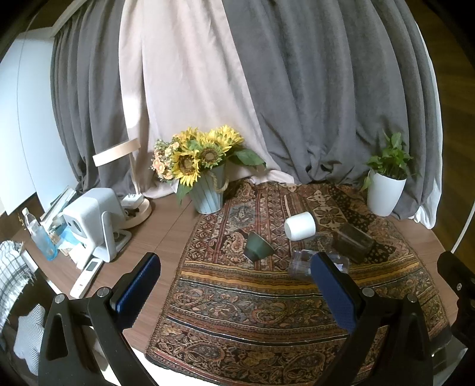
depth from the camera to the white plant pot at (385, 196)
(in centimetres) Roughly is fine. about 43 centimetres
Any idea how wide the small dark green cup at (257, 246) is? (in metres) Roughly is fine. about 0.06 metres
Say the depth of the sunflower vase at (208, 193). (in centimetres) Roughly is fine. about 56 centimetres
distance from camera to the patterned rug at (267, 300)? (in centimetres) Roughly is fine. about 32 centimetres
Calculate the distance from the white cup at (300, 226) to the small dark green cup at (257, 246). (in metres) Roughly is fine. about 0.12 metres
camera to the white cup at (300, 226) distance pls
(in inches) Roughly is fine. about 17 inches
